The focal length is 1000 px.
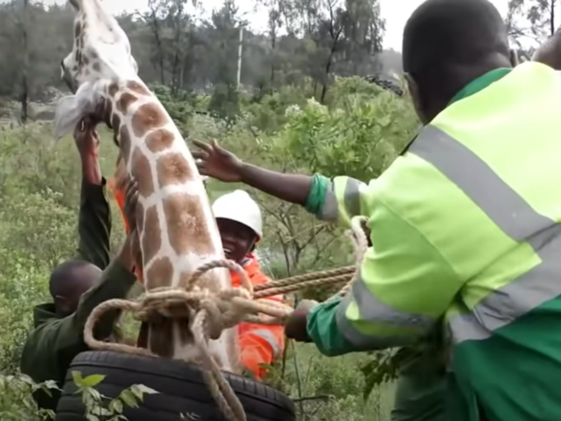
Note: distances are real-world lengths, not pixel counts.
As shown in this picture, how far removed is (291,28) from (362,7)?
0.98 m

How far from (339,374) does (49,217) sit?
238 cm

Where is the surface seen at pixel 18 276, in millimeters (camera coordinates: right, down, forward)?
(-1593, 399, 6097)

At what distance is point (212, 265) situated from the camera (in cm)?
203

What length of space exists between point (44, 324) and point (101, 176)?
1.59 ft

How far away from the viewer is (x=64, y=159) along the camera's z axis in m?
8.67

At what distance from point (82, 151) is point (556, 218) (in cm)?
169

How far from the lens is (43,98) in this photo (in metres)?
9.20

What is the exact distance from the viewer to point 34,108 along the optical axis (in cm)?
933

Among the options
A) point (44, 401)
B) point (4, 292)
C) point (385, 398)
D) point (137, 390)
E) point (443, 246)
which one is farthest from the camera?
point (4, 292)

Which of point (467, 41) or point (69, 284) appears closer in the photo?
point (467, 41)

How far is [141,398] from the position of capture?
195cm

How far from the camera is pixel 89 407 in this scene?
1998 mm

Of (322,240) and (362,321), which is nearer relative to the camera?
(362,321)

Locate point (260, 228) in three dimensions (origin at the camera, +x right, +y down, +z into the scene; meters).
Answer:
(-0.06, 0.06, 3.28)

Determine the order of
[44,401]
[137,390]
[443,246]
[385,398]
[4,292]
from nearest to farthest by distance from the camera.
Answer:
[443,246]
[137,390]
[44,401]
[385,398]
[4,292]

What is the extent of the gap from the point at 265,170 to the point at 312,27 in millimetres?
9833

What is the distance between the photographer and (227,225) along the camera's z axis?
321 centimetres

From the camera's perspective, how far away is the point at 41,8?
9212mm

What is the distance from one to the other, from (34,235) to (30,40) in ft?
10.4

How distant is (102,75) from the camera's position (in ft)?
9.29

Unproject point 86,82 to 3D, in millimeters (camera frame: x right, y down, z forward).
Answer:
(-550, -362, 2848)

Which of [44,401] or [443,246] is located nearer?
[443,246]
